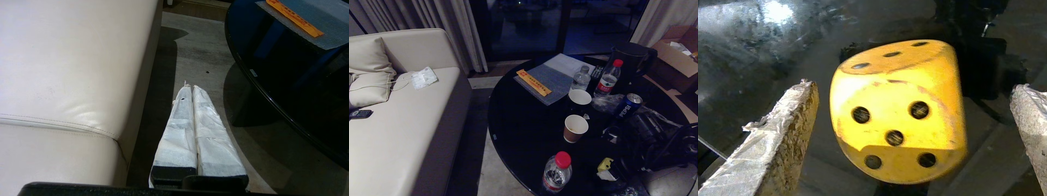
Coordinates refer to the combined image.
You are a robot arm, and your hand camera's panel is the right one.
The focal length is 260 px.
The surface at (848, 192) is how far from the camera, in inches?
About 7.1 in.
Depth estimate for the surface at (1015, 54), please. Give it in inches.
About 4.7 in.
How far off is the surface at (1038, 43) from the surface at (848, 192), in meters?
About 0.148 m.
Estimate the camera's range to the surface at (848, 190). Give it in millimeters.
About 179 mm.
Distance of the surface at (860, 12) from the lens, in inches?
About 5.1 in.
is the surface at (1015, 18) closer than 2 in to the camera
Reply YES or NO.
NO.
